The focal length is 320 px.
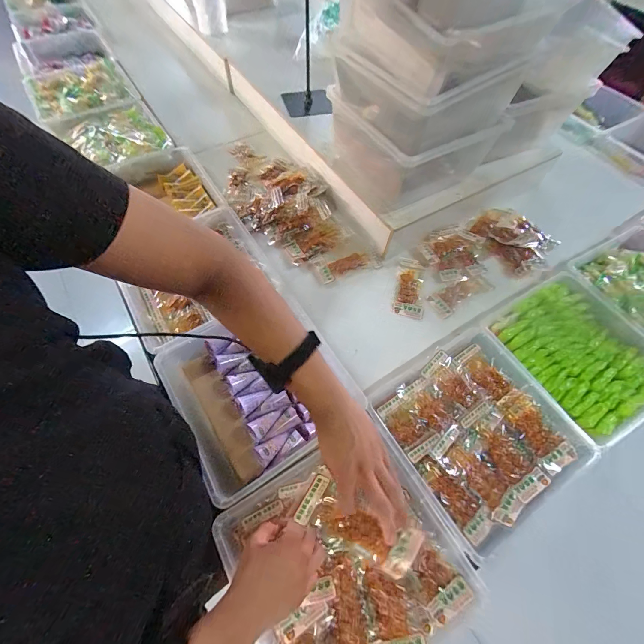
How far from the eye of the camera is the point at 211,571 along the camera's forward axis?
0.418 m

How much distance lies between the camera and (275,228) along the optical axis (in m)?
0.806

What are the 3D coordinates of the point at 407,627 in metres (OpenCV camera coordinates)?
(0.115, 0.411, 0.424)

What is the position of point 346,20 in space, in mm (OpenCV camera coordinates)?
(46, -576, 602)

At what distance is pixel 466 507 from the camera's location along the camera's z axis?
504 mm

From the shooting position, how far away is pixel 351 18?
0.594 m

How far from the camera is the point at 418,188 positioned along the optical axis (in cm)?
72.0

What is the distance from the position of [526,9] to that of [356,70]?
0.259 m

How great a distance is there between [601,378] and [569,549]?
3.587 ft

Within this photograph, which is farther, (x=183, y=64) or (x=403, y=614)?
(x=183, y=64)

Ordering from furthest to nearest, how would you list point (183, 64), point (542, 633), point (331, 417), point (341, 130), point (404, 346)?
1. point (183, 64)
2. point (542, 633)
3. point (341, 130)
4. point (404, 346)
5. point (331, 417)

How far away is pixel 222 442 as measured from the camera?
1.859 ft

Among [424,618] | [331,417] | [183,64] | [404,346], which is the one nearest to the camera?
[331,417]

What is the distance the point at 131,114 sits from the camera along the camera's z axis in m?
0.989

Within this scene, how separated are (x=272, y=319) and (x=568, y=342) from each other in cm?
67.0

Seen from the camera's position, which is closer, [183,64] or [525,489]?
[525,489]

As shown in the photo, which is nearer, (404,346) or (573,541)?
(404,346)

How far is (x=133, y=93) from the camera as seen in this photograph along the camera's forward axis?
1057 mm

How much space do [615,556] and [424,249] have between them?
4.541 feet

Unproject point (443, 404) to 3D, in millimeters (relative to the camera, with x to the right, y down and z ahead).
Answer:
(220, 151, 573)

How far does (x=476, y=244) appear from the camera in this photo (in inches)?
31.65

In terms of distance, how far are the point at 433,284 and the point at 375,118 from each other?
37.6 cm

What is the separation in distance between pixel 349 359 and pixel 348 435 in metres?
0.271
